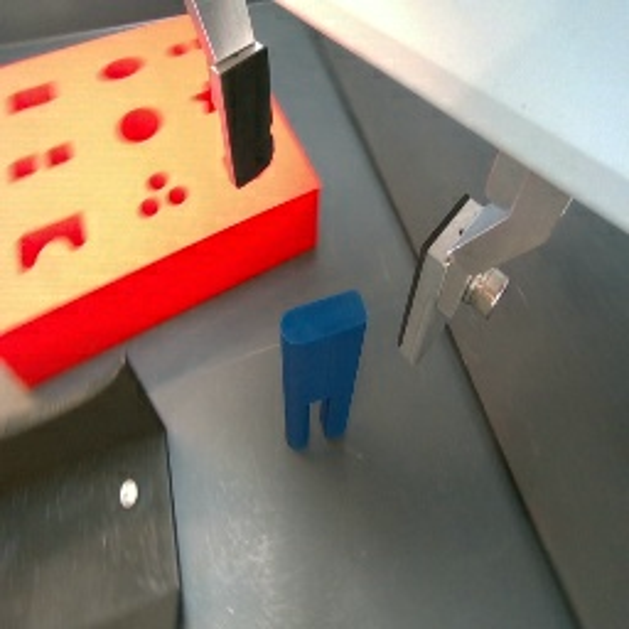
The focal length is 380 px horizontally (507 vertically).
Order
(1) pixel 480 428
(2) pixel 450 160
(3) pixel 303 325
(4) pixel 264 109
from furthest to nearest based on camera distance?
(2) pixel 450 160, (1) pixel 480 428, (3) pixel 303 325, (4) pixel 264 109

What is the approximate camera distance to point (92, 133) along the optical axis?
30.3 centimetres

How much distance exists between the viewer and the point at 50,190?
0.902ft

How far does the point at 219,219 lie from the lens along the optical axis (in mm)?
266

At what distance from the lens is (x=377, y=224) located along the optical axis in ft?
1.103

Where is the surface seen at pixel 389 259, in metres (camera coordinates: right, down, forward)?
(0.068, -0.035, 0.319)

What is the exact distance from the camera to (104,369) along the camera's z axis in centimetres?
27.0

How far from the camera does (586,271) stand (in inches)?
8.89

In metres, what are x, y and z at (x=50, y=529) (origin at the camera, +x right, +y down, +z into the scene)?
(-0.148, 0.093, 0.219)

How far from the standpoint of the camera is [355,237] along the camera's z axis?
32.9 cm

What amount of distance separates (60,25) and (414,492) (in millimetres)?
539

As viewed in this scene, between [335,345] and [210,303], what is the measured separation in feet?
0.491

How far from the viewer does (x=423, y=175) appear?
1.046 feet

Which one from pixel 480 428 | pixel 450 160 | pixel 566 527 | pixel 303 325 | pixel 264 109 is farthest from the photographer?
pixel 450 160

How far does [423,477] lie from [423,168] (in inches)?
7.40

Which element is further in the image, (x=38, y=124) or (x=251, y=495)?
(x=38, y=124)

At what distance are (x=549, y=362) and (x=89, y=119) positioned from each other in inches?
14.33

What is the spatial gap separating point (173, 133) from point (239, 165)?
0.194 m

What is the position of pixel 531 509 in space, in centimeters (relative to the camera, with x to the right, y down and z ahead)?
(13.4, 8.8, 22.7)

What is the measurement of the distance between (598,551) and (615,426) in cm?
5.1

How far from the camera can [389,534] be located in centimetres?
22.9

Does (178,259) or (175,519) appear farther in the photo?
(178,259)

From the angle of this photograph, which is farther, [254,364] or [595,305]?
[254,364]
